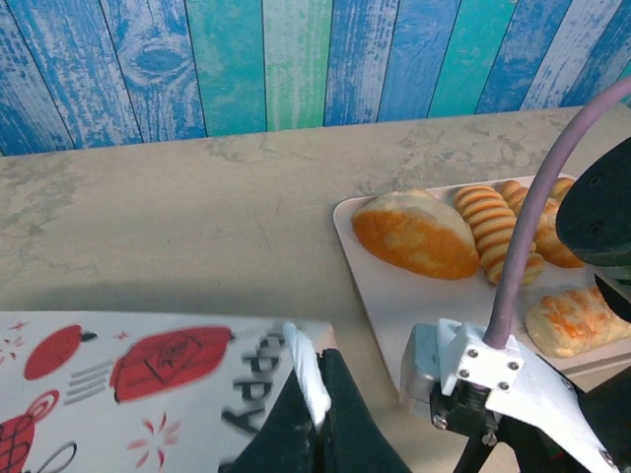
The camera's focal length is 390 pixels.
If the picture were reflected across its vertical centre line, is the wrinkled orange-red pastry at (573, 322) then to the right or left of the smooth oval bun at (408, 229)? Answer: left
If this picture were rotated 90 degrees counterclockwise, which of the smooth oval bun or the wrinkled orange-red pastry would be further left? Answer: the smooth oval bun
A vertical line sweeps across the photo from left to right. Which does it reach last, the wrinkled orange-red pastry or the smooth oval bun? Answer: the wrinkled orange-red pastry
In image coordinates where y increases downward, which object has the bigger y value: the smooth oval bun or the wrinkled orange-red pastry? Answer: the wrinkled orange-red pastry
